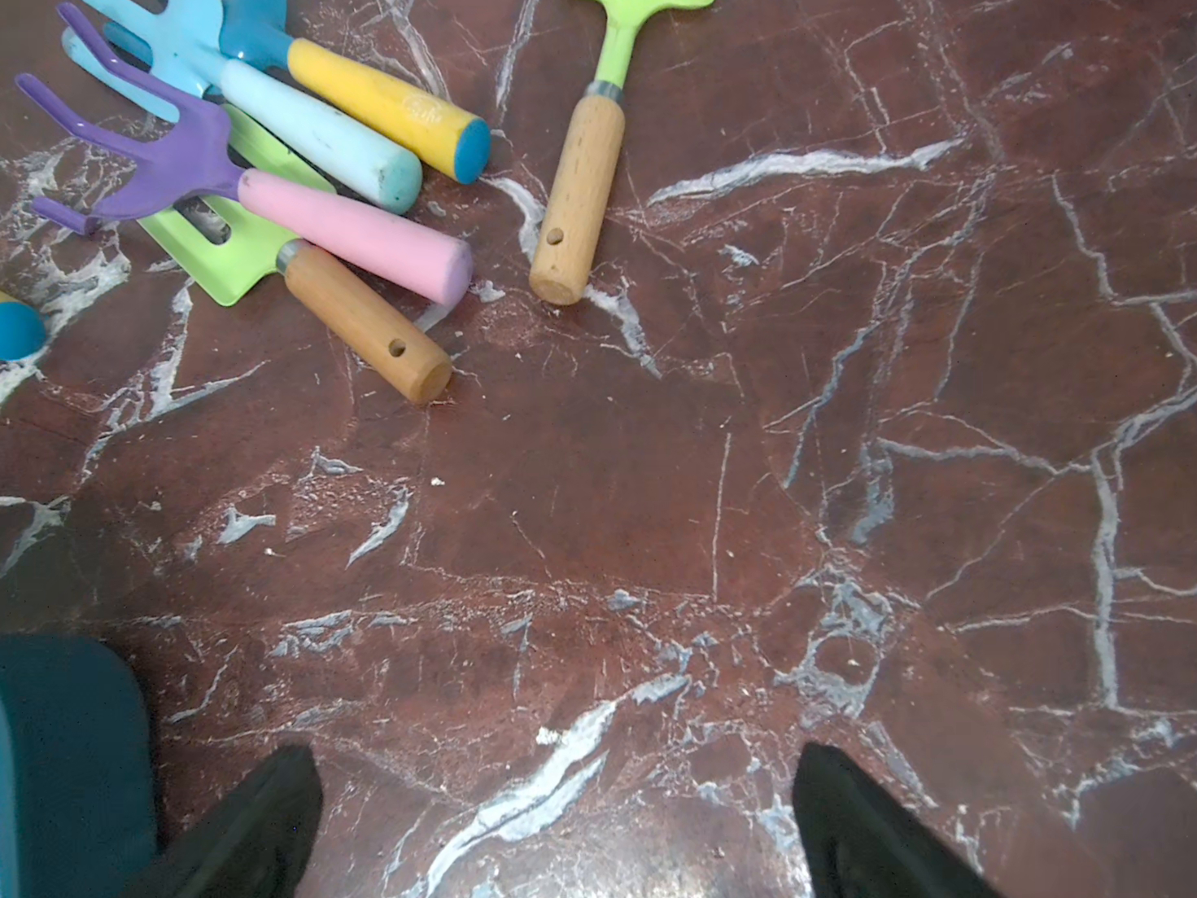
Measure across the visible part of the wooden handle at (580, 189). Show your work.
Actual size ≈ 8.4 cm
Edges: (552, 304), (604, 96)
Size in the image = √((604 - 552)² + (304 - 96)²) = 214 px
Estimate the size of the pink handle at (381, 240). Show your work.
Actual size ≈ 10.8 cm
Edges: (241, 178), (470, 280)
Size in the image = √((470 - 241)² + (280 - 178)²) = 251 px
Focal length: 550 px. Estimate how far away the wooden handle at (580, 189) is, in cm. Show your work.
Distance from the camera = focal length × actual size / size in the image = 550 × 8.4 / 214 = 21.6 cm
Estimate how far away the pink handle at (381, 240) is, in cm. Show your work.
Distance from the camera = focal length × actual size / size in the image = 550 × 10.8 / 251 = 23.7 cm
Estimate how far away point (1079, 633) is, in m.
0.194
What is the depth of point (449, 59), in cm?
26.4
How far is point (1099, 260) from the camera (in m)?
0.216
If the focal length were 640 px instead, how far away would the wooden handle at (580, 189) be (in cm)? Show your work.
Distance from the camera = focal length × actual size / size in the image = 640 × 8.4 / 214 = 25.1 cm
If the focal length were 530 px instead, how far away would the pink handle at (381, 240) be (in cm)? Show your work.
Distance from the camera = focal length × actual size / size in the image = 530 × 10.8 / 251 = 22.8 cm
